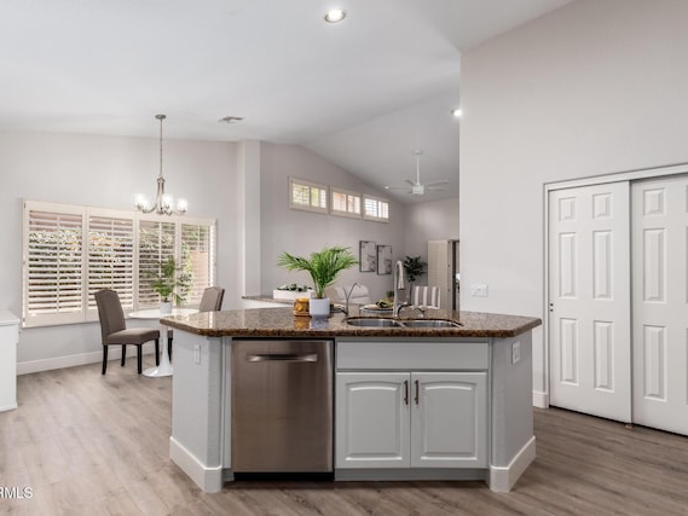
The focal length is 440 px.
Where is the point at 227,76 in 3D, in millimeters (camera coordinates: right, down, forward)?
(-1168, -1823, 4427)

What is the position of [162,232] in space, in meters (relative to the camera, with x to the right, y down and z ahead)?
(-2.61, -0.36, 6.31)

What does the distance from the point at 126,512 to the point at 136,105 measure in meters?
4.13

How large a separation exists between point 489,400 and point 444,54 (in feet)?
11.6

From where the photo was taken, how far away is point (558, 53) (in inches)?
154

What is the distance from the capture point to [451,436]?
8.33 ft

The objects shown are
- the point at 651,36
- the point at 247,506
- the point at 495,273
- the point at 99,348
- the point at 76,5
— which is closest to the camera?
the point at 247,506

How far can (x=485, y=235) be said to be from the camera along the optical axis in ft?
14.5

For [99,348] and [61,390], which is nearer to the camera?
[61,390]

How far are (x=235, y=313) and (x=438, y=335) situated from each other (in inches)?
56.3

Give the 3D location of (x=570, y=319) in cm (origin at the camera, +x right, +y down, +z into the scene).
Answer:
(198, 54, 393)

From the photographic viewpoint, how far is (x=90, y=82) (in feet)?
13.3

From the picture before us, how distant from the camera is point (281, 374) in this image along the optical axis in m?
2.51

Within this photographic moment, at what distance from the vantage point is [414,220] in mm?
10879

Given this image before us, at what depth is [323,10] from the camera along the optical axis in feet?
11.3

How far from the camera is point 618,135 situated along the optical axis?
3.59 m

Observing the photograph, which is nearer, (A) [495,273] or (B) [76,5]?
(B) [76,5]

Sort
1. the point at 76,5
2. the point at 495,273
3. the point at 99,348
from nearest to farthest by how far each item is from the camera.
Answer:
the point at 76,5 < the point at 495,273 < the point at 99,348

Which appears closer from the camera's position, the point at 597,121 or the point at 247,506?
the point at 247,506

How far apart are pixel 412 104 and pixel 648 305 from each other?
13.0 ft

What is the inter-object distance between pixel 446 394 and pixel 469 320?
0.53m

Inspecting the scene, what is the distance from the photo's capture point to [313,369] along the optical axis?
2516mm

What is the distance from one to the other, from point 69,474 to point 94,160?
4.28 m
